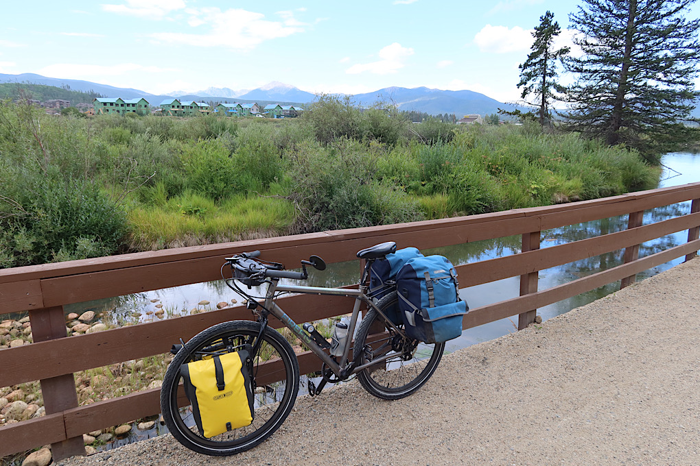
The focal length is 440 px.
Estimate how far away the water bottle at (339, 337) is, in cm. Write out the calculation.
Endpoints: (343, 318), (336, 356)
Real span ≈ 25.1 cm
Span in the image = √((343 − 336)² + (356 − 318)²) = 39 px
Distance = focal length × real span / span in the image = 440 × 25.1 / 39 = 283.2 cm
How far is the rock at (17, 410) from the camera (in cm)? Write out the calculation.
Endpoints: (18, 400), (6, 421)
Real span ≈ 21.3 cm
Span in the image = √((18 − 6)² + (421 − 400)²) = 24 px
Distance = focal length × real span / span in the image = 440 × 21.3 / 24 = 390.5 cm
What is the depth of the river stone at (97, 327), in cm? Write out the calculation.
Endpoints: (85, 331), (107, 327)
Real span ≈ 29.3 cm
Span in the image = √((107 − 85)² + (331 − 327)²) = 22 px
Distance = focal length × real span / span in the image = 440 × 29.3 / 22 = 586.0 cm
